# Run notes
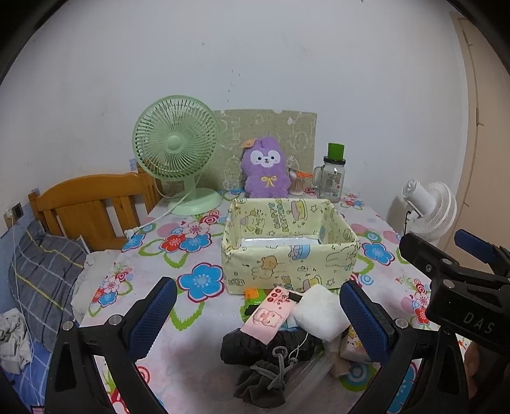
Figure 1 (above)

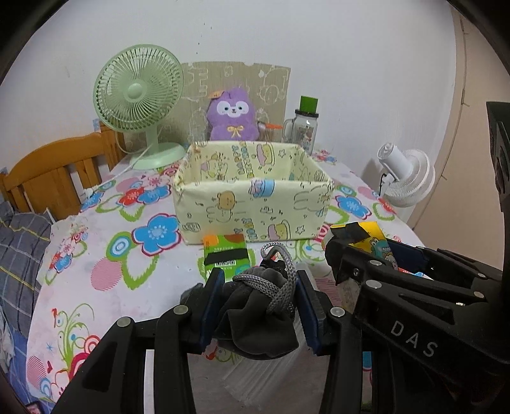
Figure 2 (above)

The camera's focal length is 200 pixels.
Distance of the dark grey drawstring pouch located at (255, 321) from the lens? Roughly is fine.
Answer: 85 mm
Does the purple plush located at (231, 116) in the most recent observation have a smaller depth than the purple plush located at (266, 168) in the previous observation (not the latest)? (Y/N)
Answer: Y
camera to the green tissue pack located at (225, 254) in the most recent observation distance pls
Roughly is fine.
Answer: 222 mm
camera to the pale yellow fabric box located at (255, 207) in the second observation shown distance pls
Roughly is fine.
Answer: 228 mm
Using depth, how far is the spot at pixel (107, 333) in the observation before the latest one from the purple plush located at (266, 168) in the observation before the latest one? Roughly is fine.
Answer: 550 mm
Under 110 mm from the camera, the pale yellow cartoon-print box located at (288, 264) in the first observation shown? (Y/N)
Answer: N
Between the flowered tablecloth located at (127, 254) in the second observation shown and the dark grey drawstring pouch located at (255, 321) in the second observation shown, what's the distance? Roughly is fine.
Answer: 236 mm
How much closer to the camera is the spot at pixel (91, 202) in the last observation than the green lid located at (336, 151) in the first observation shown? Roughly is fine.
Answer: 209 mm
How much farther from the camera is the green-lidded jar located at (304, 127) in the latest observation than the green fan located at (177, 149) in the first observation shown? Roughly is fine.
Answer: 113 mm
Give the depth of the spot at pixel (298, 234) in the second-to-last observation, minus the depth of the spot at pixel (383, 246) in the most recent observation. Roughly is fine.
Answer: 277 mm
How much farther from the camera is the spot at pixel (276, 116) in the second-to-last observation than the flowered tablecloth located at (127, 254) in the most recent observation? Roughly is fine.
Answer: 348 mm
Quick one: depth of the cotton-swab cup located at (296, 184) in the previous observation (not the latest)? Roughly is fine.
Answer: 626 mm
